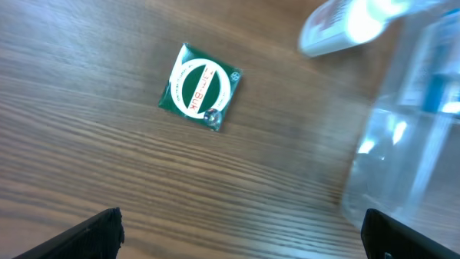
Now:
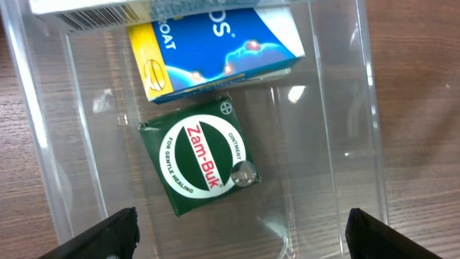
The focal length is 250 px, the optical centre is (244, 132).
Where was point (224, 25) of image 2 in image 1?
out of view
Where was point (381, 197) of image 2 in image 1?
out of view
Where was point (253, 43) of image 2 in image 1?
out of view
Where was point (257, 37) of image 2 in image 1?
out of view
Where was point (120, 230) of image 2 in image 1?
on the gripper
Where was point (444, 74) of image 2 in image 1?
out of view
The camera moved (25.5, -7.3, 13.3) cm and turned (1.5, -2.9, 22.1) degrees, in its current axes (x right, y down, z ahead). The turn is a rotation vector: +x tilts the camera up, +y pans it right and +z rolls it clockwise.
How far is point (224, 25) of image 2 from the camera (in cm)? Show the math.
Same point in image 1: out of view, so can't triangulate
Depth ≈ 11.9 cm
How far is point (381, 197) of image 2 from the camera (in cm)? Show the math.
Same point in image 1: out of view, so can't triangulate
Depth ≈ 23.4 cm
